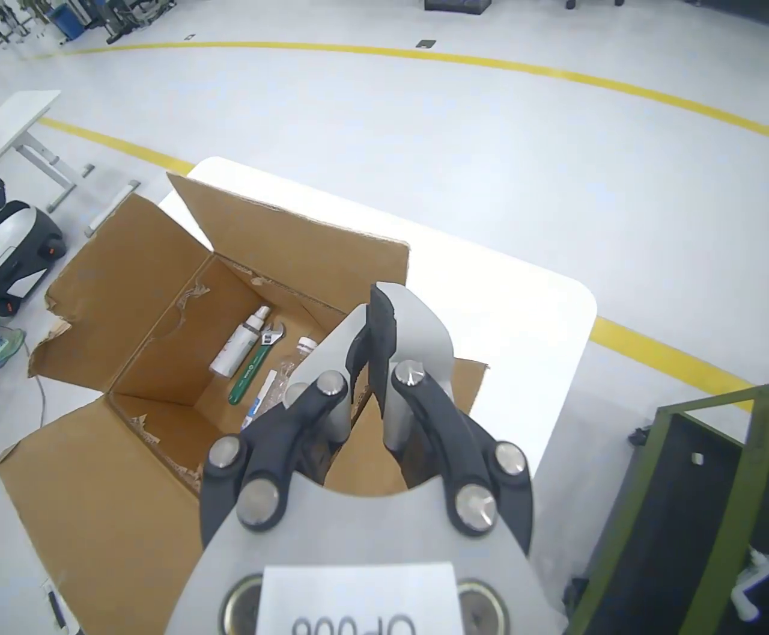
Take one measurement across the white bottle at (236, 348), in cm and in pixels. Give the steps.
Actual size ≈ 13.4 cm
Edges: (218, 374), (266, 306)
Size in the image = √((266 − 218)² + (374 − 306)²) = 83 px
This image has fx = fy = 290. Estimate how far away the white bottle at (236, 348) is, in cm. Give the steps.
Depth = focal length × actual size ÷ size in the image = 290 × 13.4 ÷ 83 = 46.8 cm
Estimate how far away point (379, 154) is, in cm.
151.5
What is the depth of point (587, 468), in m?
0.818
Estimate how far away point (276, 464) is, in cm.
6.4
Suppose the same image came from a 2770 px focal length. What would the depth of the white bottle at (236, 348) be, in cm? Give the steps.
Depth = focal length × actual size ÷ size in the image = 2770 × 13.4 ÷ 83 = 447.2 cm
